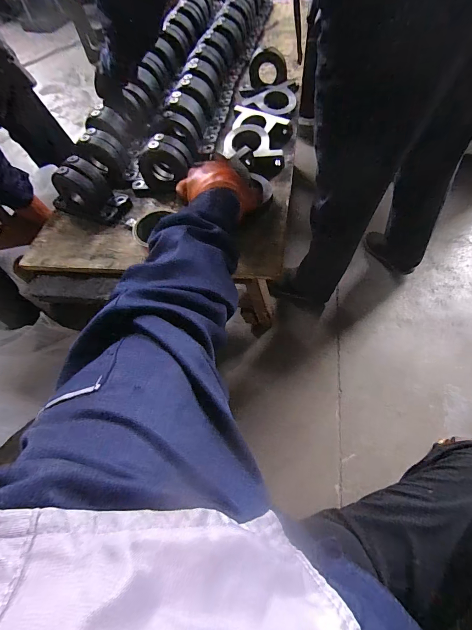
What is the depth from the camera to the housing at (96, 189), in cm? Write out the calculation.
Opposite edges: (53, 173), (126, 213)
Real size across the view: about 16.3 cm
Apparent size = sqrt((126 - 53)^2 + (213 - 173)^2) = 83 px
Focal length: about 310 px
Distance from the camera = focal length * real size / apparent size = 310 * 16.3 / 83 = 60.9 cm
